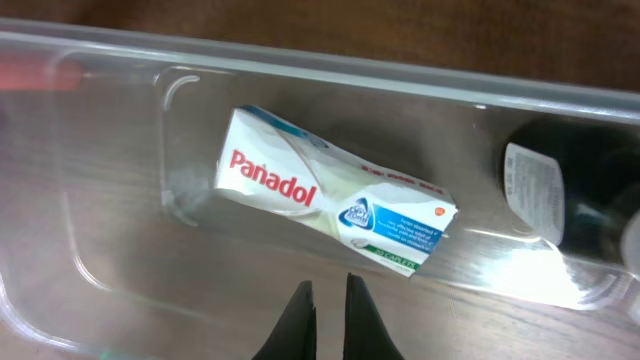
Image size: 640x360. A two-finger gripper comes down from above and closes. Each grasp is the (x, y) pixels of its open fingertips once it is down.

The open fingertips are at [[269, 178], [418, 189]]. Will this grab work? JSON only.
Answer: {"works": false, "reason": "too_narrow"}

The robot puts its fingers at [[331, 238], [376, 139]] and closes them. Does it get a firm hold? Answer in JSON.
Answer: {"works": true}

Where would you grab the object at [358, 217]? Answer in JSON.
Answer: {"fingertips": [[315, 241], [353, 108]]}

